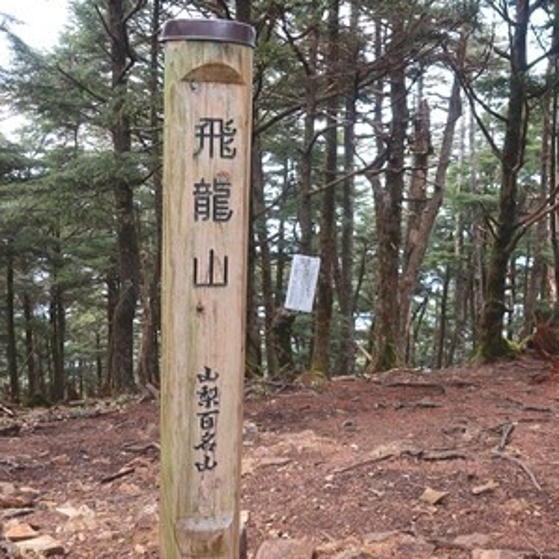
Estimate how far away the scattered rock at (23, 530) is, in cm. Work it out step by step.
Opposite edges: (4, 532), (40, 532)
Actual size ≈ 22.9 cm
Size in pixels = 40 − 4 = 36 px
Focal length ≈ 730 px
Depth = focal length × actual size / size in pixels = 730 × 22.9 / 36 = 464.4 cm
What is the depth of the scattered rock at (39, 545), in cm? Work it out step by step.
Opposite edges: (18, 550), (62, 542)
Actual size ≈ 27.0 cm
Size in pixels = √((62 − 18)² + (550 − 542)²) = 45 px
Depth = focal length × actual size / size in pixels = 730 × 27.0 / 45 = 438.0 cm
